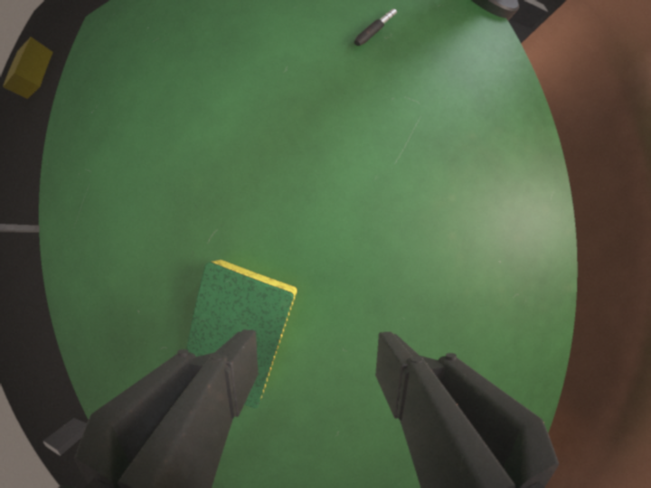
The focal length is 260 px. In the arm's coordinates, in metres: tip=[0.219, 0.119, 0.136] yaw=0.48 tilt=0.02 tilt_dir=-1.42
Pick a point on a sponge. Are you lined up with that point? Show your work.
Sponge: at (238, 310)
Spot straight below the gripper: (317, 321)
Offset right in the picture ≈ -0.052 m
Offset up in the picture ≈ 0.012 m
Picture right, in the arm's axes = (cos(yaw), sin(yaw)) = (cos(0.48), sin(0.48)) = (0.887, 0.462)
Picture up, in the arm's axes = (-sin(yaw), cos(yaw)) = (-0.462, 0.887)
Move = offset right × picture right + offset up × picture up = -0.052 × (0.887, 0.462) + 0.012 × (-0.462, 0.887) = (-0.052, -0.013) m
Target = tip + move = (0.219, 0.119) + (-0.052, -0.013) = (0.167, 0.106) m
Length of the move = √((-0.052)² + (-0.013)²) = 0.054 m
Lined up (within 0.02 m)? 0.054 ≥ 0.02, so no
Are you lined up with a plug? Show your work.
Plug: at (373, 28)
Spot straight below the gripper: (317, 321)
Offset right in the picture ≈ 0.043 m
Offset up in the picture ≈ 0.248 m
Picture right, in the arm's axes = (cos(yaw), sin(yaw)) = (cos(0.48), sin(0.48)) = (0.887, 0.462)
Picture up, in the arm's axes = (-sin(yaw), cos(yaw)) = (-0.462, 0.887)
Move = offset right × picture right + offset up × picture up = 0.043 × (0.887, 0.462) + 0.248 × (-0.462, 0.887) = (-0.076, 0.240) m
Target = tip + move = (0.219, 0.119) + (-0.076, 0.240) = (0.143, 0.359) m
Length of the move = √((-0.076)² + 0.240²) = 0.252 m
Lined up (within 0.02 m)? 0.252 ≥ 0.02, so no
